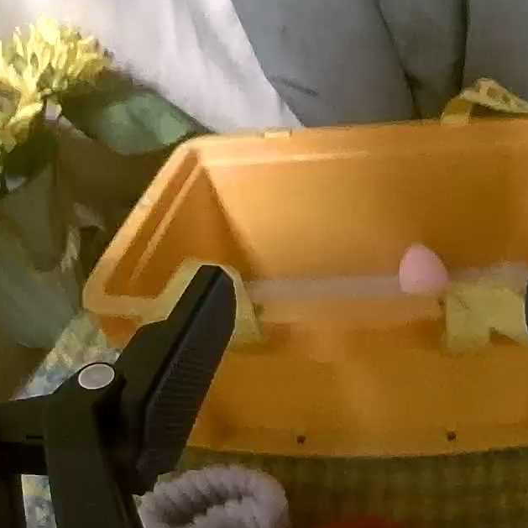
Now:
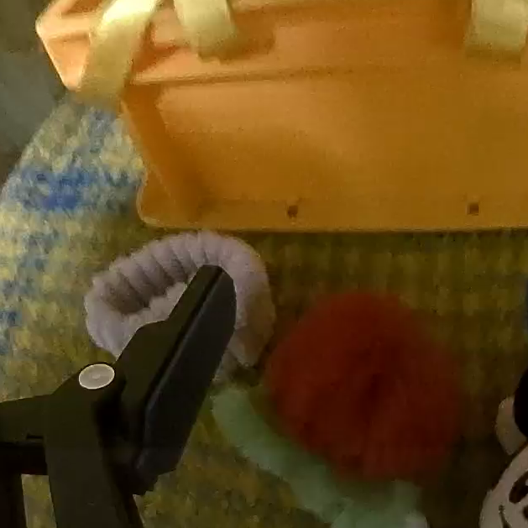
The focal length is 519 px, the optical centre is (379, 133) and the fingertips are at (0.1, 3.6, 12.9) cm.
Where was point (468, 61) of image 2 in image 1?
[444, 355]
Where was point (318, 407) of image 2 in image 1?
out of view
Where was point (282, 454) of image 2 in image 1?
out of view
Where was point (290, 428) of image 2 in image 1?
out of view
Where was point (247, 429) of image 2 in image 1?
out of view
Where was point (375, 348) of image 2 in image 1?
out of view
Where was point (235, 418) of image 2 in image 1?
out of view
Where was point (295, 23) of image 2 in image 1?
[306, 327]
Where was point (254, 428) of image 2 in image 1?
out of view
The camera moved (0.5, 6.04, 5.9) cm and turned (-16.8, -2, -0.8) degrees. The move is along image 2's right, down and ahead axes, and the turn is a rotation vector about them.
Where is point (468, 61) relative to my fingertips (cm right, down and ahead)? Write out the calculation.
Same point in image 1: (444, 355)
Lens distortion: too large to triangulate
Estimated depth ≈ 18.7 cm
Right of the camera = (x - centre x) * depth / focal length = (468 - 379) * 18.7 / 519 = 3.2 cm
Down from the camera = (y - centre y) * depth / focal length = (61 - 133) * 18.7 / 519 = -2.6 cm
Offset = (right, down, depth) - fingertips = (3.2, -2.6, 18.7) - (0.1, 3.6, 12.9) = (3.1, -6.2, 5.8) cm
Between the fingers? no
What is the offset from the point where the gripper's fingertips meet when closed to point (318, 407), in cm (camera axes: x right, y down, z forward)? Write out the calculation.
Same point in image 1: out of view, so can't triangulate
Estimated depth ≈ 14.9 cm
Right of the camera ≈ -2.0 cm
Down from the camera ≈ 8.8 cm
Offset = (right, down, depth) - fingertips = (-2.0, 8.8, 14.9) - (0.1, 3.6, 12.9) = (-2.1, 5.2, 2.0) cm
Between the fingers? no
